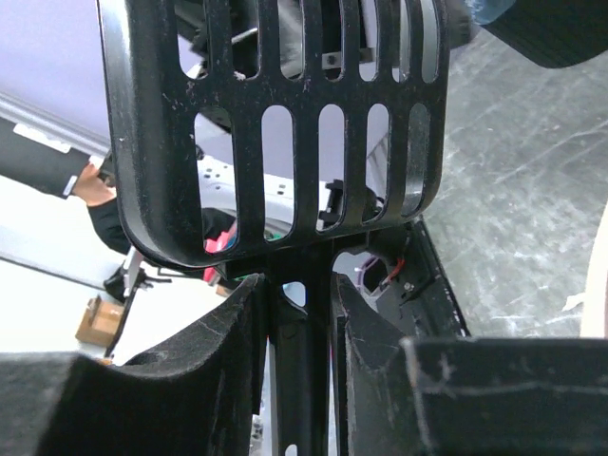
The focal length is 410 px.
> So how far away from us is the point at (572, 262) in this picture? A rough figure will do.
Around 39 cm
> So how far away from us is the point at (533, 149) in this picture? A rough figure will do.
Around 49 cm
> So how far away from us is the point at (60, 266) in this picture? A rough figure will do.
Around 338 cm
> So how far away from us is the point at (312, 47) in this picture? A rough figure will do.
Around 10 cm
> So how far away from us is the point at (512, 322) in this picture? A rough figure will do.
Around 42 cm
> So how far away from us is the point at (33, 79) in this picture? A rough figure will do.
Around 89 cm
